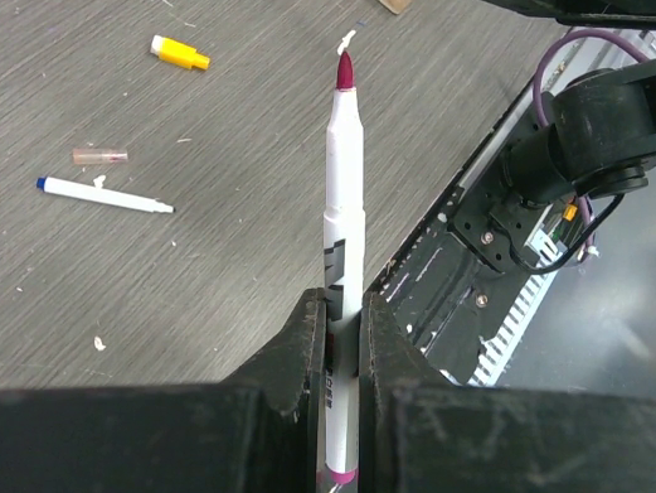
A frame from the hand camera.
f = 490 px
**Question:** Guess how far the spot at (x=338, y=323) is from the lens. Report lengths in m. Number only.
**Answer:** 0.126

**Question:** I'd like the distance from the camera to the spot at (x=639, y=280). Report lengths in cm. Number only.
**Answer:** 49.4

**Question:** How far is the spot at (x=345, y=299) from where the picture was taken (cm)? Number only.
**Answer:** 11.9

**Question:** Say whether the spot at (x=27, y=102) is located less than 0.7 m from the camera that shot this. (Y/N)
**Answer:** Y

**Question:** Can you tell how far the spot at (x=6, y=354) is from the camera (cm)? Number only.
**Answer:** 29.7

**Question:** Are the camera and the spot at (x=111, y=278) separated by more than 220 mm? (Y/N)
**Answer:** Y

